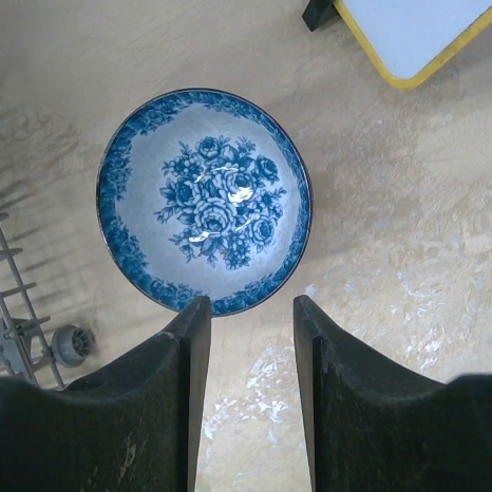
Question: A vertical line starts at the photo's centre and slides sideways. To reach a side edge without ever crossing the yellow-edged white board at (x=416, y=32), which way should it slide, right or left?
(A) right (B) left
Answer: (B)

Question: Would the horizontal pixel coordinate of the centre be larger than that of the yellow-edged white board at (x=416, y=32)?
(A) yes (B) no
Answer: (B)

